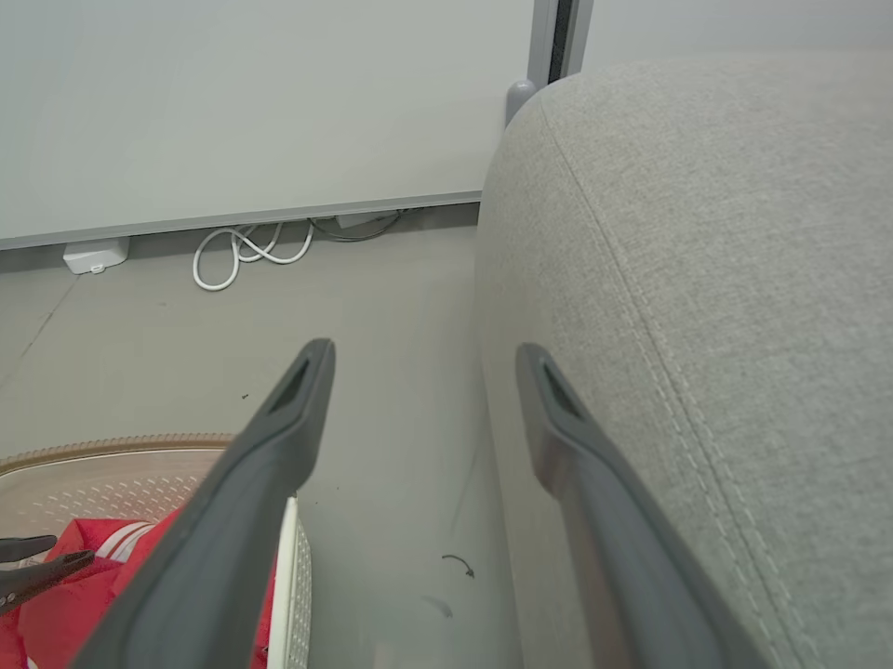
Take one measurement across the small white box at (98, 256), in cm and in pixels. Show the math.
True span ≈ 9.8 cm
Edges: (65, 260), (127, 253)
Span in the image = √((127 − 65)² + (260 − 253)²) = 62 px
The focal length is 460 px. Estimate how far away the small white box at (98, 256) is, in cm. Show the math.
Depth = focal length × true span ÷ span in the image = 460 × 9.8 ÷ 62 = 72.7 cm
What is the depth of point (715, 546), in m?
0.128
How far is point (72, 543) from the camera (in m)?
0.353
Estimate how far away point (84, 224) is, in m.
0.701
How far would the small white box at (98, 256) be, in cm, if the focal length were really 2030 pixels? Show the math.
Depth = focal length × true span ÷ span in the image = 2030 × 9.8 ÷ 62 = 320.9 cm
